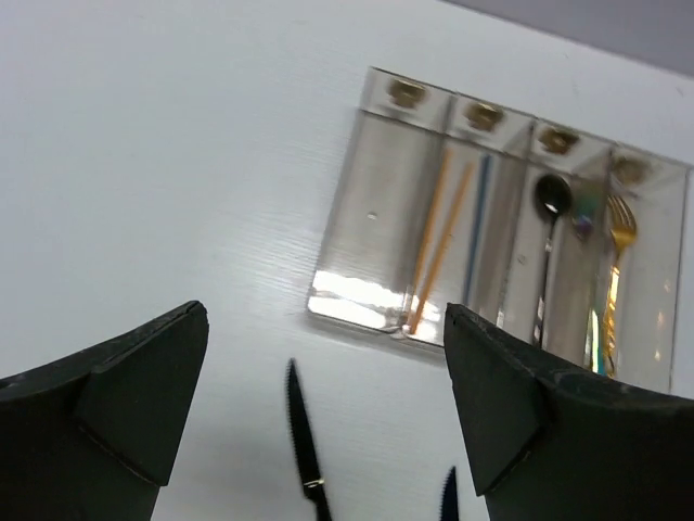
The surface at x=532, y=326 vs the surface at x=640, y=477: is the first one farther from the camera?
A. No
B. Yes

B. Yes

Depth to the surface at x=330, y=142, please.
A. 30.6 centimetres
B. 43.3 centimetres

B. 43.3 centimetres

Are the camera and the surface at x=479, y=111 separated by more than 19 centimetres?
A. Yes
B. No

A. Yes

